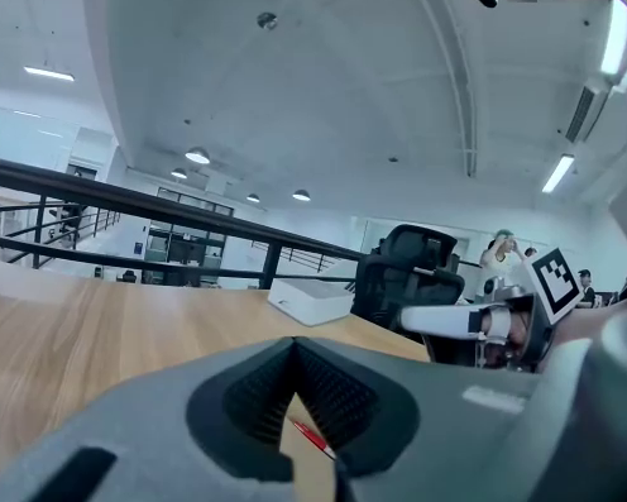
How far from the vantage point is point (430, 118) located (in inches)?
105.53

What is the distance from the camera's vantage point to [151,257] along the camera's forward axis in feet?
16.920

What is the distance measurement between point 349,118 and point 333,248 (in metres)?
3.274

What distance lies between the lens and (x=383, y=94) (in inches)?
97.91

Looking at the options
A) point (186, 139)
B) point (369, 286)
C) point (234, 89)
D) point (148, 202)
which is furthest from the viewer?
point (186, 139)

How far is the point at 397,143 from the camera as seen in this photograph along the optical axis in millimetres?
3675

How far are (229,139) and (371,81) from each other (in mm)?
3808

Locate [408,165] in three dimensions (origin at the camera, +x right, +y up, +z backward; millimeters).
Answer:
(2466, 2156, -4410)

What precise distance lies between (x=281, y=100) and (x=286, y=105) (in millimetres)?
159

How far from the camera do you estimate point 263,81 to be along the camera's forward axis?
2506 millimetres

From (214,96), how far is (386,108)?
10.609 ft

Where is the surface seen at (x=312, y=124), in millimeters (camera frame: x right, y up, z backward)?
(37, 2695, -3613)

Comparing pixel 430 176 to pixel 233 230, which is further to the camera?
pixel 430 176

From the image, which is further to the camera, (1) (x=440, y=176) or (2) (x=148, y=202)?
(1) (x=440, y=176)

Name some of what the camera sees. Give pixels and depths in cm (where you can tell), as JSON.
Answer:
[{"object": "white tray", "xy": [310, 299], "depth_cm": 53.8}, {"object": "red pen", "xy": [310, 435]}, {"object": "black office chair", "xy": [407, 276], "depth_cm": 78.7}]

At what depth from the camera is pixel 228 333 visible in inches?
14.70

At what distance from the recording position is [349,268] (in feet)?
13.790

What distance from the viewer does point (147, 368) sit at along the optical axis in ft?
0.622
